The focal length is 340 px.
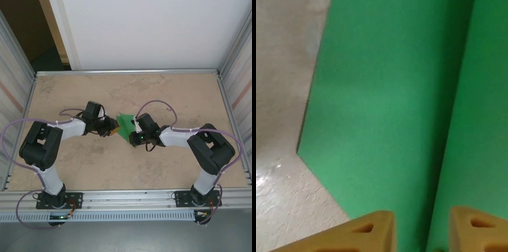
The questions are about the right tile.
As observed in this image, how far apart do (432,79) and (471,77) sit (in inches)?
0.64

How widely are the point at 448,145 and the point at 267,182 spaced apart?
7.8cm

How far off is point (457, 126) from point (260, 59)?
8.4cm

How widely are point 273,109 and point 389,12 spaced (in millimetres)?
47

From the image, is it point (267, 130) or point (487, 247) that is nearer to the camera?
point (487, 247)

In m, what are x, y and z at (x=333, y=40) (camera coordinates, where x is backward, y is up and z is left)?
(-0.099, 0.025, 0.014)

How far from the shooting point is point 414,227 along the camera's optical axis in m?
0.173

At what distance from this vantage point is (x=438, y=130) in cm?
15.5

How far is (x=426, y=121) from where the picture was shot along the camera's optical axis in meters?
0.146

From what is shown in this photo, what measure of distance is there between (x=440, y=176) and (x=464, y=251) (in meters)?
0.093

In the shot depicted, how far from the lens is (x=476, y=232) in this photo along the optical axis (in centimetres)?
7.5

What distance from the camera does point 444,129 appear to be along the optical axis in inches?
6.21

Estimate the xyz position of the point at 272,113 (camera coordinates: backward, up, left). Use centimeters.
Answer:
(-9.6, 0.4, 3.0)

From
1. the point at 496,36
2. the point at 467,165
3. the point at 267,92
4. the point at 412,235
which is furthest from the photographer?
the point at 412,235

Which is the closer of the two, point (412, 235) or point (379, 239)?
point (379, 239)

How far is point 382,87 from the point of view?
0.395 ft

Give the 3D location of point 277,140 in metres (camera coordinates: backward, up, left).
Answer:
(-0.101, -0.004, 0.030)

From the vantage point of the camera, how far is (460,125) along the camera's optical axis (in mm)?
140

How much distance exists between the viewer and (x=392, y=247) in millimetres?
90

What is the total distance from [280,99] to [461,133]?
0.076 meters

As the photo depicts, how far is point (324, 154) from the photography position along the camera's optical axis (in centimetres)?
11.5

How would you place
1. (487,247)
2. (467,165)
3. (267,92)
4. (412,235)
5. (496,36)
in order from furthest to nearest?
(412,235) → (467,165) → (496,36) → (267,92) → (487,247)

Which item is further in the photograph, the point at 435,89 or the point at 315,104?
the point at 435,89
